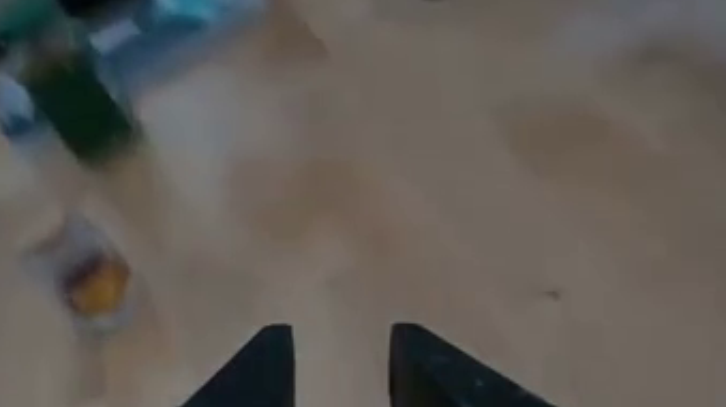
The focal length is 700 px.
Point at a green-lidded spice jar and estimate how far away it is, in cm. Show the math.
Position in the image: (52, 67)
Edge pixels: (17, 2), (112, 152)
Size in pixels = √((112 - 17)² + (152 - 2)²) = 178 px
Real size ≈ 10.3 cm
Depth = focal length · real size / size in pixels = 700 · 10.3 / 178 = 40.5 cm
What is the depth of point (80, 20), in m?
0.639
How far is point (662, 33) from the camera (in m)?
0.348
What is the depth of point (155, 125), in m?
0.468
